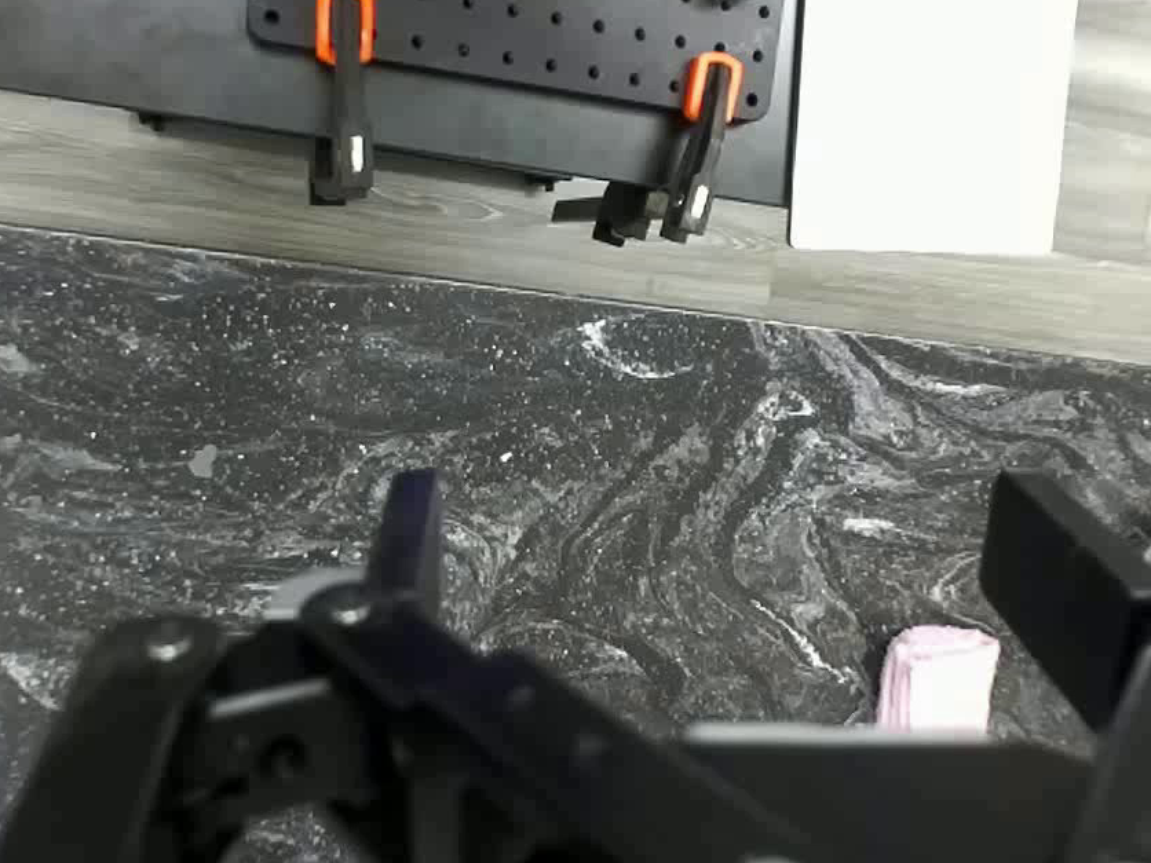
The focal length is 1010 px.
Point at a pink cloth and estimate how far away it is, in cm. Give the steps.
Position in the image: (938, 669)
Opposite edges: (883, 673), (992, 686)
Apparent size = √((992 - 883)² + (686 - 673)²) = 110 px
Real size ≈ 7.1 cm
Distance = focal length · real size / apparent size = 1010 · 7.1 / 110 = 65.2 cm
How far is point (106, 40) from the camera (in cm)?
49.2
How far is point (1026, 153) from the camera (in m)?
0.670
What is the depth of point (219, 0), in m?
0.504
